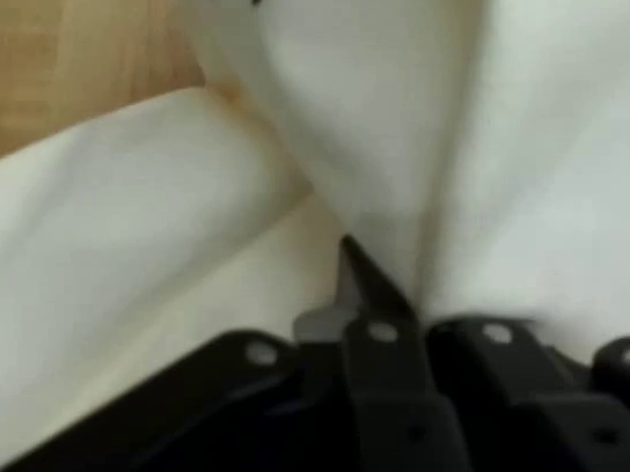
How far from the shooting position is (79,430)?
101 mm

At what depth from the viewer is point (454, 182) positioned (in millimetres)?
141

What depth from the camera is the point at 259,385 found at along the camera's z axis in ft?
0.368

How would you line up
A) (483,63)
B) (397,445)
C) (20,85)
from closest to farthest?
(397,445) < (483,63) < (20,85)

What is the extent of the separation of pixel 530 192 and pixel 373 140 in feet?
0.091

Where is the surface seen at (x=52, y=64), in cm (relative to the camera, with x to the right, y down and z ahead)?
(-9.5, -6.2, 29.9)

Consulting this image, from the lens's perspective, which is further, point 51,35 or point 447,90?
point 51,35

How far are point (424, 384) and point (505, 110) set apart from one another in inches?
2.00

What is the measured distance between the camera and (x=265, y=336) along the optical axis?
122 millimetres

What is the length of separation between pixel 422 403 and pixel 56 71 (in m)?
0.236

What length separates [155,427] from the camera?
101 millimetres

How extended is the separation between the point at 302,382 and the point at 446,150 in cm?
4.7

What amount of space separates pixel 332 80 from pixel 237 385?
6.2cm

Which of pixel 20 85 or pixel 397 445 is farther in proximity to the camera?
pixel 20 85

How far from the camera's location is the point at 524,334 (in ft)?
0.431

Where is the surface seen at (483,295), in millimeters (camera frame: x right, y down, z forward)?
(27, 10, 143)

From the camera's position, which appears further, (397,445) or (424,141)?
(424,141)

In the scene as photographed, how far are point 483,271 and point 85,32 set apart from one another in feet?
0.694

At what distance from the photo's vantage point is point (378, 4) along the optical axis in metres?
0.146

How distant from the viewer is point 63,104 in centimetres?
29.6

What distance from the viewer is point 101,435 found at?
0.327 ft

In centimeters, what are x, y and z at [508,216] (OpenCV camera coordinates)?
(3.2, -0.3, 14.5)

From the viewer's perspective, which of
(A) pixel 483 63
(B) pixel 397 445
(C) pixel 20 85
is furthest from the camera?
(C) pixel 20 85
